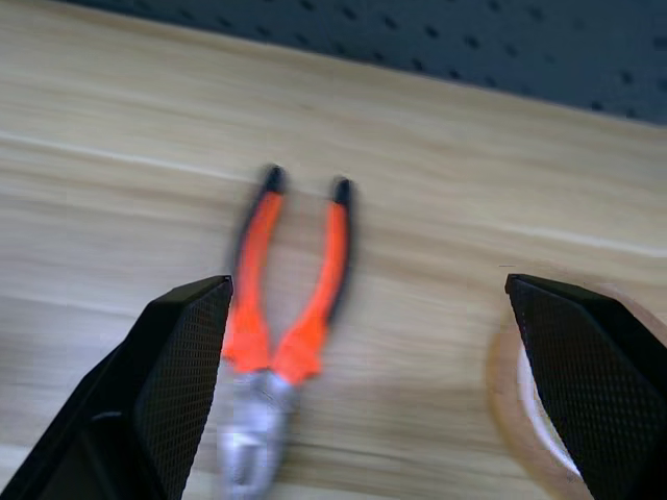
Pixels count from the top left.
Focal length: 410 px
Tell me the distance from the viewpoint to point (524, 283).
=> That's 0.095 metres.
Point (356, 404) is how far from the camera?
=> About 0.184 metres from the camera.
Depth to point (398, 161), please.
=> About 0.244 metres.
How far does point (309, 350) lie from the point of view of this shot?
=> 0.179 metres or so.
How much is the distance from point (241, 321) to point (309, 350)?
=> About 0.033 metres, straight-line.
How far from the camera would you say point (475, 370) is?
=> Approximately 0.201 metres.
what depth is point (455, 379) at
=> Close to 0.197 metres.
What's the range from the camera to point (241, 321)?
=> Looks like 0.181 metres.
